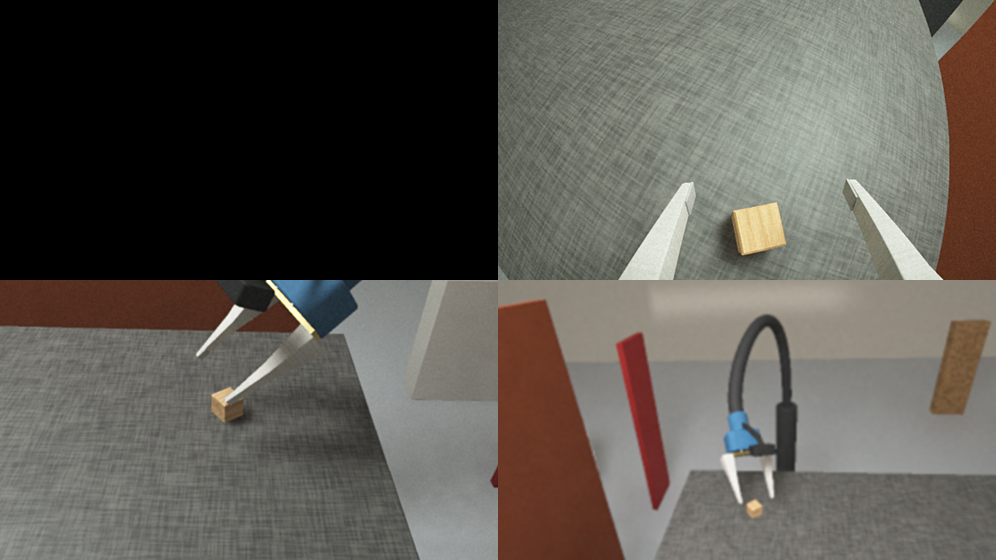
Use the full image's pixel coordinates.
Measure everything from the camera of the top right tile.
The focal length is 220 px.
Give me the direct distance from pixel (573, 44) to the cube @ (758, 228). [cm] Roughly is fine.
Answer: 28 centimetres
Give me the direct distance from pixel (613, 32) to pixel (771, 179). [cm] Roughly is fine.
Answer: 24 centimetres
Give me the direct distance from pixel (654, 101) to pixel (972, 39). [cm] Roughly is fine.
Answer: 97 centimetres
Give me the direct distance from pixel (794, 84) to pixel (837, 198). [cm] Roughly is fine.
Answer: 11 centimetres
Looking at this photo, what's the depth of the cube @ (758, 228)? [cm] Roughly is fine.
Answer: 13 centimetres
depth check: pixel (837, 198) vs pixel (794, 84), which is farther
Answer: pixel (794, 84)
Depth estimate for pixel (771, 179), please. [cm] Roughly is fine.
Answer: 17 centimetres
